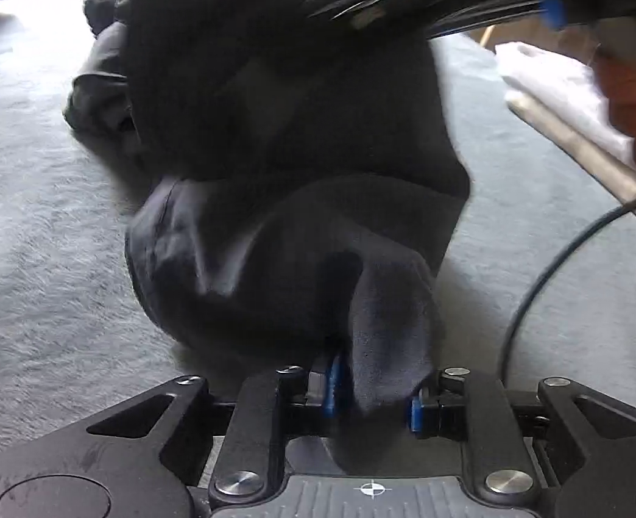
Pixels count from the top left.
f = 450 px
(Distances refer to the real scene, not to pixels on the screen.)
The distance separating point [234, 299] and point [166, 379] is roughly 6.2 cm.
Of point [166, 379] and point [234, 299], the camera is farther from point [166, 379].
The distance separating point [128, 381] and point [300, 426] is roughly 10.2 cm.
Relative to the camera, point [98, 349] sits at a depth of 17.6 cm.
